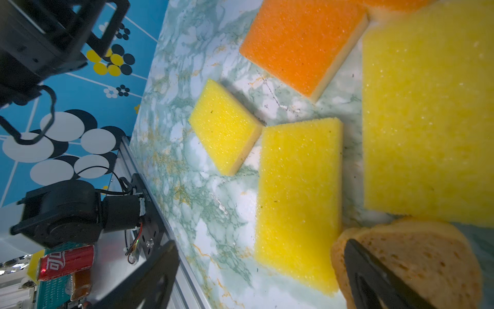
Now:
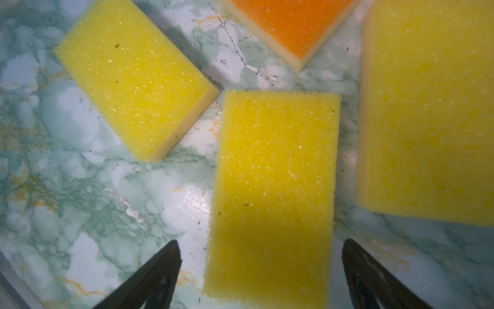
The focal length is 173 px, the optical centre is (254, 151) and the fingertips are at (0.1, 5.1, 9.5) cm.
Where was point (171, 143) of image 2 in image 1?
[238, 163]
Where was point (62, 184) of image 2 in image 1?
[192, 190]
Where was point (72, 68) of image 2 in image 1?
[194, 127]
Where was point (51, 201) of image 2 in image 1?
[188, 200]
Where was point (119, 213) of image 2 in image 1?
[216, 207]
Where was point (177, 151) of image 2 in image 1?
[243, 168]
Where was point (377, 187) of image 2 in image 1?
[375, 190]
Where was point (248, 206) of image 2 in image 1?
[277, 202]
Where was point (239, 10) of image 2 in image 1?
[270, 73]
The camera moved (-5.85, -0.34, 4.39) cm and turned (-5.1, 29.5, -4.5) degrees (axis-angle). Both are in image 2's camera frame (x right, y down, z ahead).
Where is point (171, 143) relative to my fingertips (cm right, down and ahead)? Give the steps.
Match in image 1: (238, 163)
Lens distortion: small
Corrected for the turn = (238, 163) rotated by (5.1, -29.5, 4.5) degrees = (134, 142)
Parallax in x = 134 − 171 = -37 px
Pixels from centre = 134 − 254 = -120 px
Depth = (focal length × move right − pixels from centre × move ahead) ÷ parallax = (173 × (-5.85) − (-120) × 4.39) ÷ (-37) = (-1012.05 − (-526.8)) ÷ (-37) = -485.25 ÷ (-37) = 13.1 cm
Right of the camera = (x − centre x) × depth ÷ focal length = (171 − 254) × 13.1 ÷ 173 = -6.3 cm
Down from the camera = (y − centre y) × depth ÷ focal length = (143 − 151) × 13.1 ÷ 173 = -0.6 cm
Offset = (right, down, depth) − fingertips = (-6.3, -0.6, 13.1) − (0.1, 5.1, 9.5) = (-6.4, -5.7, 3.6) cm
Would closing now pinch that exact spot? no
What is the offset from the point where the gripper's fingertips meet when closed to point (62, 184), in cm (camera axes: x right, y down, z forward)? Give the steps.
Match in image 1: (192, 190)
Lens distortion: small, but non-square pixels can throw off triangulation
Depth by eye ≈ 15.2 cm
Right of the camera ≈ -16.9 cm
Down from the camera ≈ 2.7 cm
Offset = (right, down, depth) − fingertips = (-16.9, 2.7, 15.2) − (0.1, 5.1, 9.5) = (-17.0, -2.4, 5.7) cm
Would closing now pinch that exact spot? no
